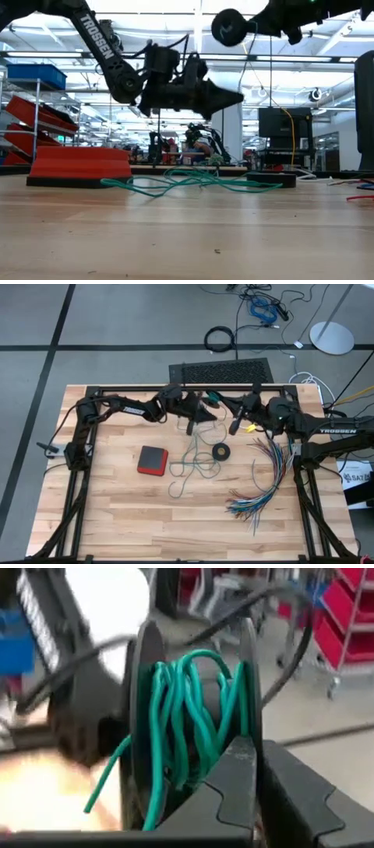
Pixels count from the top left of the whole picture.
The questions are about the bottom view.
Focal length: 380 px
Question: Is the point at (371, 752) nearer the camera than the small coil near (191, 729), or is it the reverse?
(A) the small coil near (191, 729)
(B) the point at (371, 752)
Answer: A

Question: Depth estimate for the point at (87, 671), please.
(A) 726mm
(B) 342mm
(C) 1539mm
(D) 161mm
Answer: B

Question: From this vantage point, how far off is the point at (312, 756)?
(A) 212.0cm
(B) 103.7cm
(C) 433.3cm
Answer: A

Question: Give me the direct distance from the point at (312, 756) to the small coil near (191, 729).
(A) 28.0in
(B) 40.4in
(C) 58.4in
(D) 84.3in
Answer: D

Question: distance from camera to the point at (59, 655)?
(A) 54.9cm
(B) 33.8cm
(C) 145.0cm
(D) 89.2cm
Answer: B

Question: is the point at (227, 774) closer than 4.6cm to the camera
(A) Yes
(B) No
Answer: B

